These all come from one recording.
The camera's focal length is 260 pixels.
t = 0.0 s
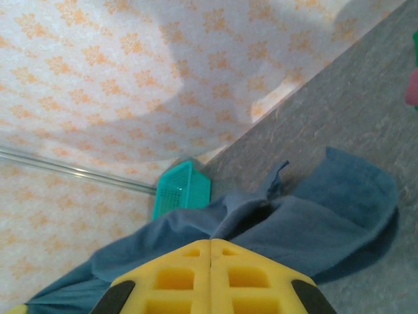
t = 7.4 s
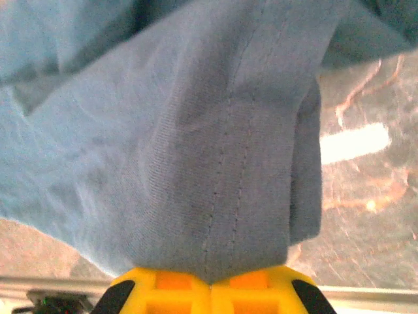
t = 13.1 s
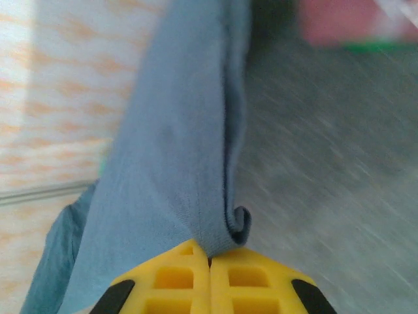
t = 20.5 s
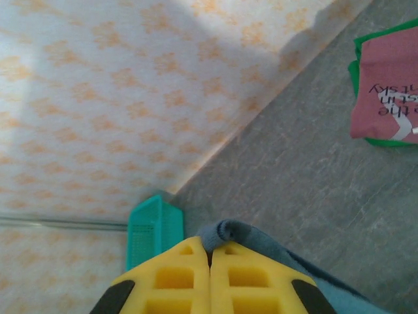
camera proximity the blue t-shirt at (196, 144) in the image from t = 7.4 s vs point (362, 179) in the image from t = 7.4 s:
The blue t-shirt at (196, 144) in the image from t = 7.4 s
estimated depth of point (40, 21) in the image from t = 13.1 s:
15.5 in
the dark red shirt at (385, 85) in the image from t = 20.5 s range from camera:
15.0 in
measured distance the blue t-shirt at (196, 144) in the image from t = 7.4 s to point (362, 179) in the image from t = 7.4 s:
4.8 in
